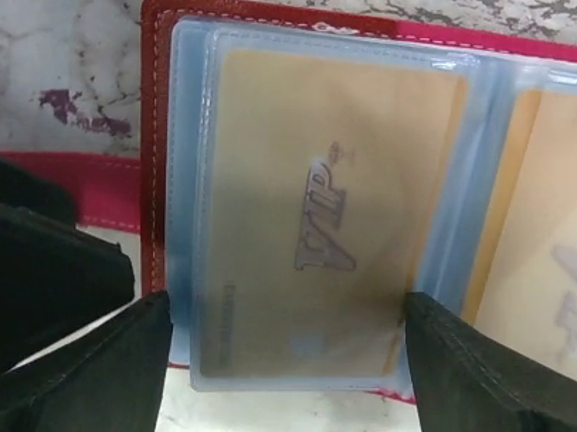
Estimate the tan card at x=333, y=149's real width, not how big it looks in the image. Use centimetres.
5.2 centimeters
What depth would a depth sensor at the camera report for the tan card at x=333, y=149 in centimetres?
12.6 centimeters
